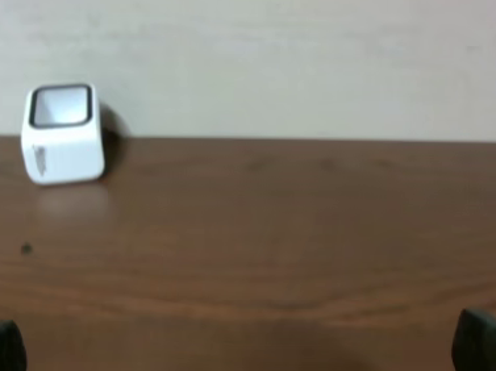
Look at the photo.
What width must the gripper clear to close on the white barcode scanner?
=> 8.3 cm
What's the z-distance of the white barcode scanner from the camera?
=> 46.8 cm
